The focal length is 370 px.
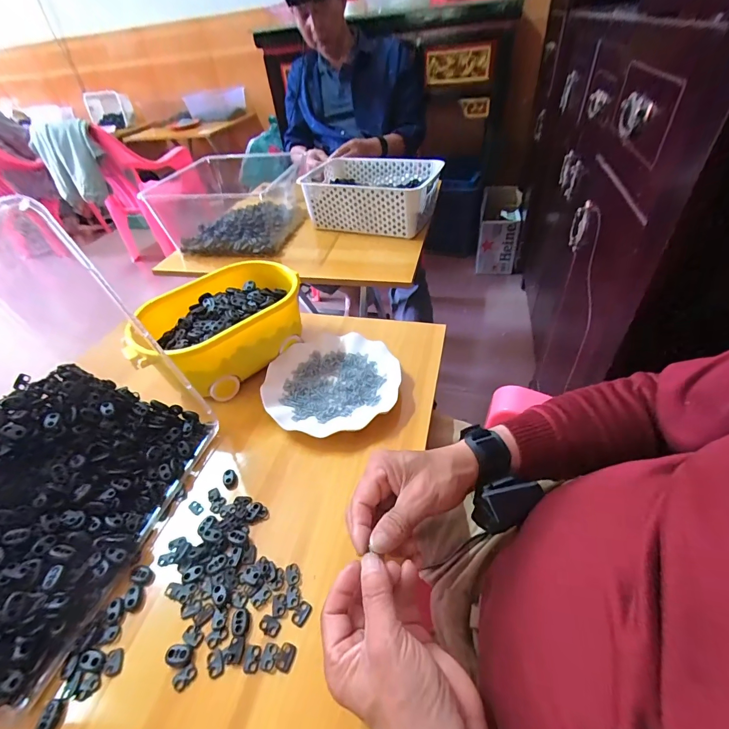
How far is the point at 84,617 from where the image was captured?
1.081ft

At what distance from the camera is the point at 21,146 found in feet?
6.314

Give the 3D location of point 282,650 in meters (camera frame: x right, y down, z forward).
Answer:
(-0.068, 0.236, 0.307)

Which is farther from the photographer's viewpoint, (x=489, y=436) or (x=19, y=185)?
(x=19, y=185)

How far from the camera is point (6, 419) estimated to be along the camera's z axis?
382 millimetres

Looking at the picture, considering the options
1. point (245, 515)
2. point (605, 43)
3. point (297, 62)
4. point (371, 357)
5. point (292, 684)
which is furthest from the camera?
point (297, 62)

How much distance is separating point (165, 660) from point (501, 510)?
12.15 inches

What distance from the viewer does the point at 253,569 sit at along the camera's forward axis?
0.353 m

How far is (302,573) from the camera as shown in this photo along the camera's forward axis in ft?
1.148

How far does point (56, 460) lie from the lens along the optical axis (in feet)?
1.275

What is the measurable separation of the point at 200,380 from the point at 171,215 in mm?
1416

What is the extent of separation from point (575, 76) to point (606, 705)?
1278 millimetres

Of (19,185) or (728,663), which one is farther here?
(19,185)

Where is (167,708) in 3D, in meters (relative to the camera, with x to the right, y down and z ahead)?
(-0.153, 0.267, 0.288)

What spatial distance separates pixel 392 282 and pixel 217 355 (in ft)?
1.264

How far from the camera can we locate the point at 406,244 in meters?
0.849

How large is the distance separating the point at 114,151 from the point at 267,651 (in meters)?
2.076

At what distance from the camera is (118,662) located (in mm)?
313

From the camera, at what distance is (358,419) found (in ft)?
1.483

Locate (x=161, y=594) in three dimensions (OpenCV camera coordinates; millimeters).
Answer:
(-190, 215, 347)

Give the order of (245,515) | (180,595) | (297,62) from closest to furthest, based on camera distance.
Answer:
(180,595)
(245,515)
(297,62)

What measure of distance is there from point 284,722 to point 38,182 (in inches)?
108.29

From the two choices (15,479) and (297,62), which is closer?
(15,479)
